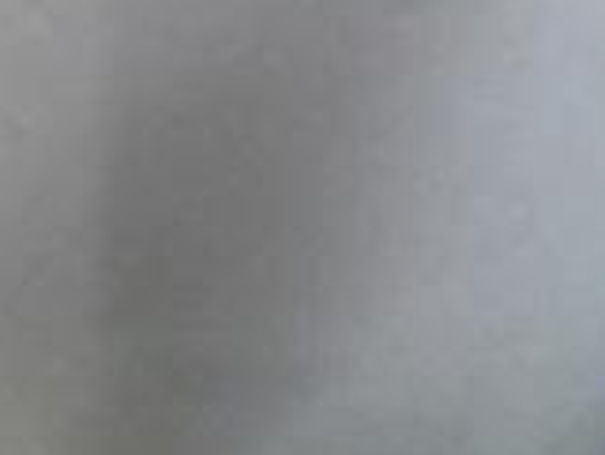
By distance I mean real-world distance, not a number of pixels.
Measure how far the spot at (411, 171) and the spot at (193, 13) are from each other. 16mm
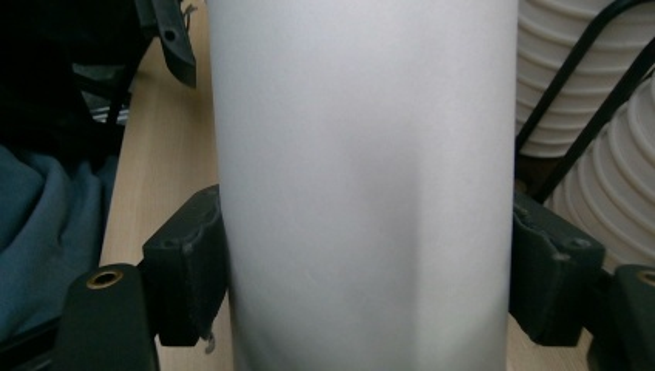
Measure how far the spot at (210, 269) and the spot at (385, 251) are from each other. 38mm
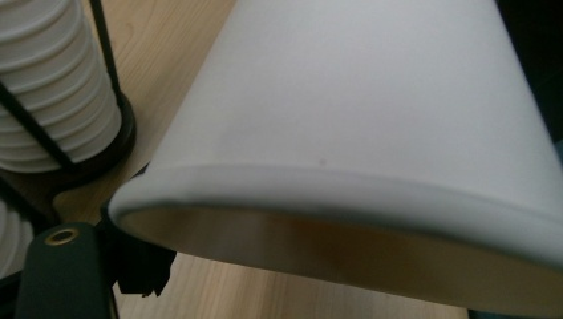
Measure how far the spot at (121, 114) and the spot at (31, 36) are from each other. 99mm
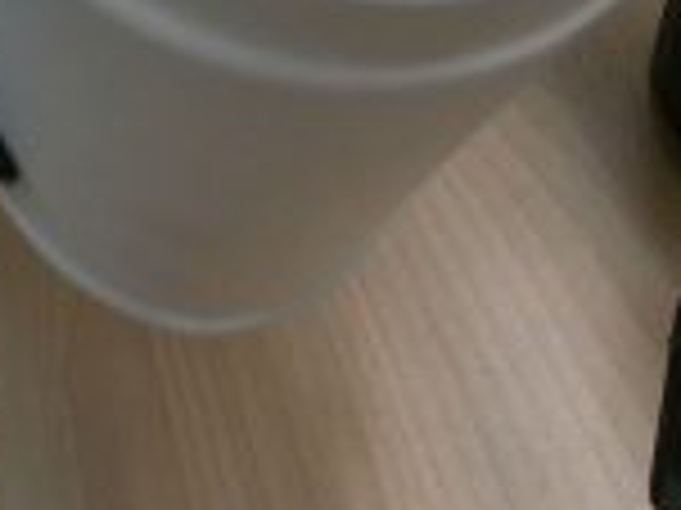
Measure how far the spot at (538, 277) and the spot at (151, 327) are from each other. 93mm
